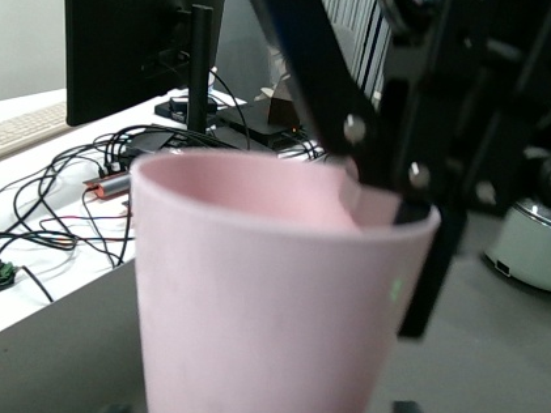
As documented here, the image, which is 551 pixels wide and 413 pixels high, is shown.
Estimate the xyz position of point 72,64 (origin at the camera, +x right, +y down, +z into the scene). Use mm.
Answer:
(-314, -218, 818)

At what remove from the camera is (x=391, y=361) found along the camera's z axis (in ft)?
2.274

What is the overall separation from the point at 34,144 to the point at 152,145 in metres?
0.268

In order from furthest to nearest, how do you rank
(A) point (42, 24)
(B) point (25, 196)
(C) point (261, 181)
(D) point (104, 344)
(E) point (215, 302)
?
(A) point (42, 24) → (B) point (25, 196) → (D) point (104, 344) → (C) point (261, 181) → (E) point (215, 302)

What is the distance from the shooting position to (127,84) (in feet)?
3.125

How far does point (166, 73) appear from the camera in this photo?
1.051m

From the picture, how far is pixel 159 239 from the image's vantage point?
0.111 metres

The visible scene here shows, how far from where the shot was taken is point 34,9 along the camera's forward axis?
7.783 feet

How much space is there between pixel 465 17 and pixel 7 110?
1.322 meters

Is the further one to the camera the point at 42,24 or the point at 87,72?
the point at 42,24

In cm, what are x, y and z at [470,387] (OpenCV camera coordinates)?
(27.0, 25.1, 67.1)

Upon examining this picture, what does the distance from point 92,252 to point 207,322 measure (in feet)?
2.500

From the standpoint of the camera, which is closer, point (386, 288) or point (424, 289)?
point (386, 288)

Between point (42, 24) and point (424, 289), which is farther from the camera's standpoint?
point (42, 24)

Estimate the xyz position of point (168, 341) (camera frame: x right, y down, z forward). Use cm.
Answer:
(-2.5, 3.2, 11.8)

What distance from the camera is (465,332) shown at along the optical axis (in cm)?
76.9

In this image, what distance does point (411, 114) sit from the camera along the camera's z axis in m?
0.135

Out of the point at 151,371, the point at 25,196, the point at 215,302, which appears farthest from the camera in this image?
the point at 25,196

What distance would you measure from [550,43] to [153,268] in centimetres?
11.6

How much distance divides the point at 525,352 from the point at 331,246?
0.779 meters

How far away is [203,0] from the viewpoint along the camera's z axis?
1.088 m

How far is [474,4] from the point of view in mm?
128

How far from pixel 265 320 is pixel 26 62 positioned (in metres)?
2.648
